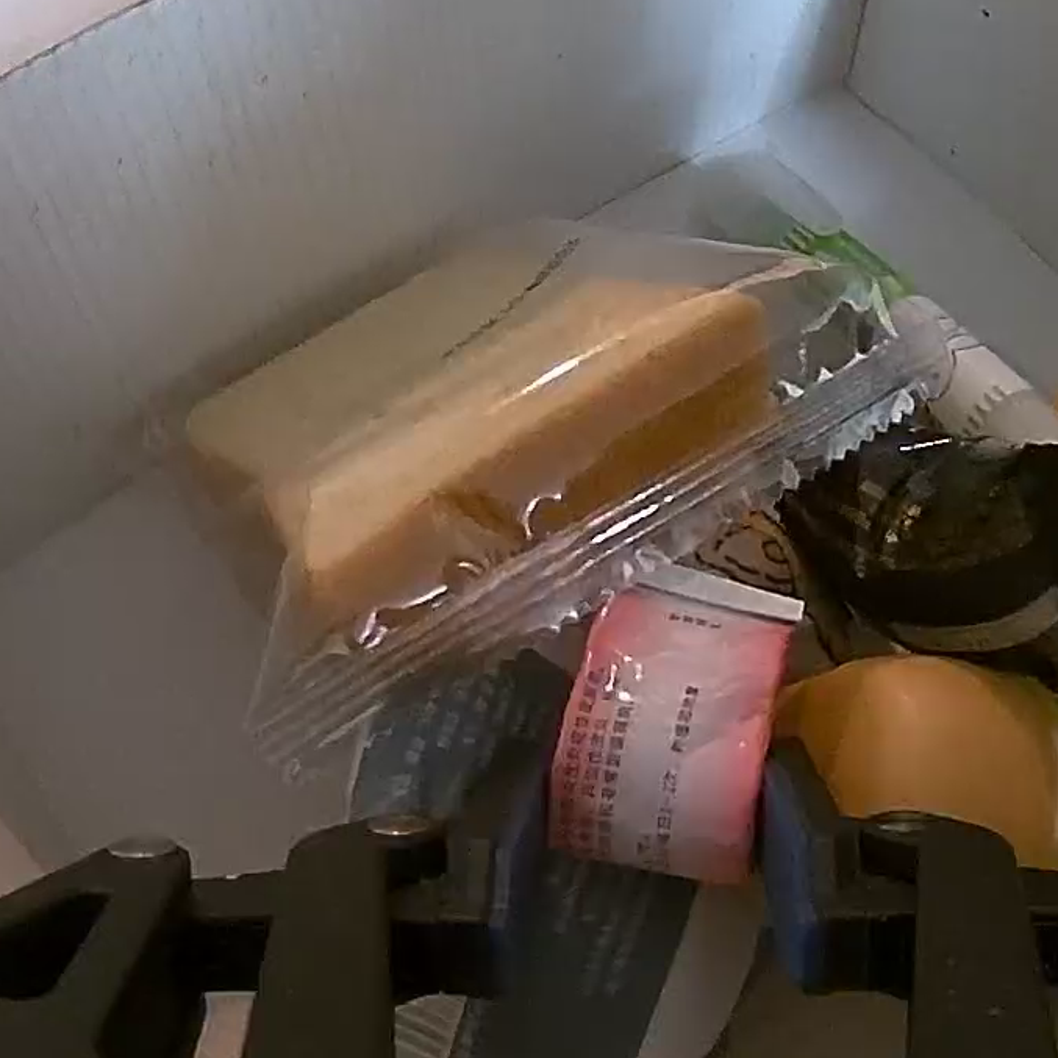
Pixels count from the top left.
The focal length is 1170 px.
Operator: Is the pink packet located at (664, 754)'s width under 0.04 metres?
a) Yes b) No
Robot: a
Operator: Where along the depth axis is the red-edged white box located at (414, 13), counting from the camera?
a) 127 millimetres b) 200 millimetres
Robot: b
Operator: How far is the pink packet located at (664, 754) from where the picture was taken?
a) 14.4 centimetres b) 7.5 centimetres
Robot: a
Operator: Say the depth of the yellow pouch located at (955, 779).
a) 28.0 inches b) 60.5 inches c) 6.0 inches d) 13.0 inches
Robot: c
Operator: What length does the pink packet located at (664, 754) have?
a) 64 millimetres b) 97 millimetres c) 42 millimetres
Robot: c
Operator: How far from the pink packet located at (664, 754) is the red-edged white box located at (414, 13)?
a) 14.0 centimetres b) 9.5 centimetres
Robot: a
